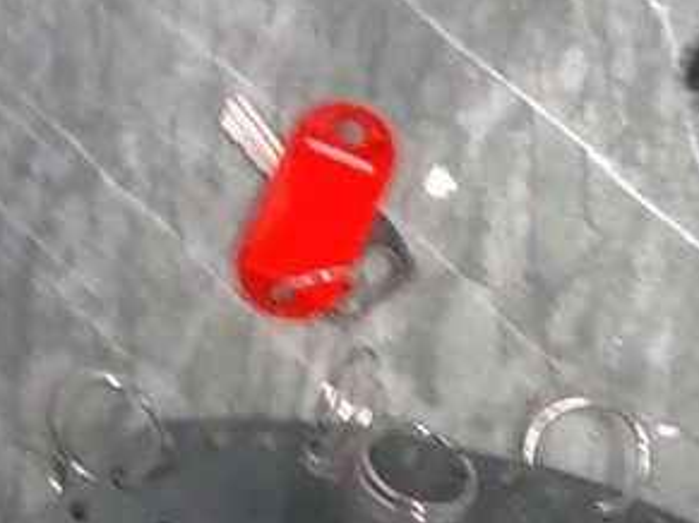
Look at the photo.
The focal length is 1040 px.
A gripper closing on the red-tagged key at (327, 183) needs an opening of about 2.2cm.
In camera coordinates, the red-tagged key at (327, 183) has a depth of 20.8cm.
